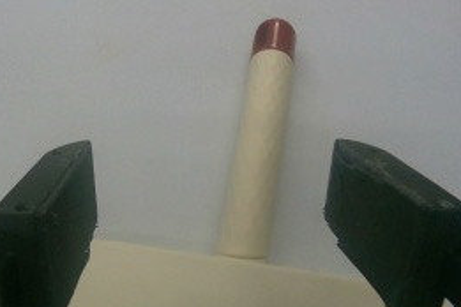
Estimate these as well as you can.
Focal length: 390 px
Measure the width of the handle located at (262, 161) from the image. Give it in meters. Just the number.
0.02
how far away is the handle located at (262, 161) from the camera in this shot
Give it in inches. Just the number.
7
